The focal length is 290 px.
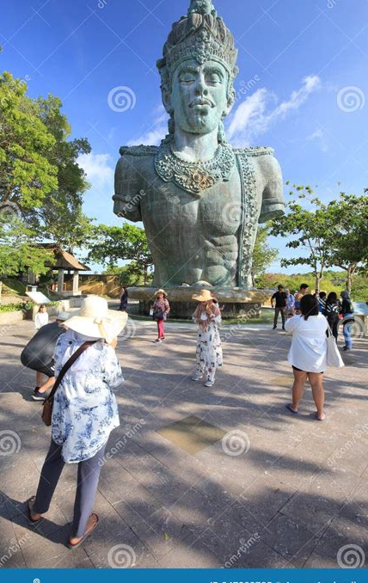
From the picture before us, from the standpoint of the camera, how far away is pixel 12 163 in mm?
15473

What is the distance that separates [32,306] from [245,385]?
11105 millimetres

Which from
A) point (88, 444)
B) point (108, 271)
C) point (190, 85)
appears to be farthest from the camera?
point (108, 271)

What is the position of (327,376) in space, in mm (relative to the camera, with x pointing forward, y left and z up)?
(5663, -2697, -1586)

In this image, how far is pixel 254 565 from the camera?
6.54 ft

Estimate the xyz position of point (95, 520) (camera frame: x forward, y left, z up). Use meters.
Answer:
(2.21, 0.65, -1.67)

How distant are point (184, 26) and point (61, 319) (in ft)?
48.3

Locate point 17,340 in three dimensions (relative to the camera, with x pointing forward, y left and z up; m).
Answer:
(8.20, 4.65, -1.34)

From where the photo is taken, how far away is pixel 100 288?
3820 centimetres

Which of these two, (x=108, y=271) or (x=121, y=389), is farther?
(x=108, y=271)

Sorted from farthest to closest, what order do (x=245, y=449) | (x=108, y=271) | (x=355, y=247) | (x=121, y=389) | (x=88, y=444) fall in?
(x=108, y=271), (x=355, y=247), (x=121, y=389), (x=245, y=449), (x=88, y=444)

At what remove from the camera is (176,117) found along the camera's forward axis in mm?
12846

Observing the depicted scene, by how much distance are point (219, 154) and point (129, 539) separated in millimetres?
13476

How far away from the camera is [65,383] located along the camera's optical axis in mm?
2100

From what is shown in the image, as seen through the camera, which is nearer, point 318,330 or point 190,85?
point 318,330

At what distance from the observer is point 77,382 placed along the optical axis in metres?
2.09

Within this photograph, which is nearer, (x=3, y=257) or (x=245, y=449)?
(x=245, y=449)

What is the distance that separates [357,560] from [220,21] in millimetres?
17164

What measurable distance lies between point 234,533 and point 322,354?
2.38 m

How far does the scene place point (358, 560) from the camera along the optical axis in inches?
82.1

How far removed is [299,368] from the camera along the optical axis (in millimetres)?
3916

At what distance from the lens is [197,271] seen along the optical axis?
13049mm

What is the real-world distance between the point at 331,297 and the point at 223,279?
20.2 feet
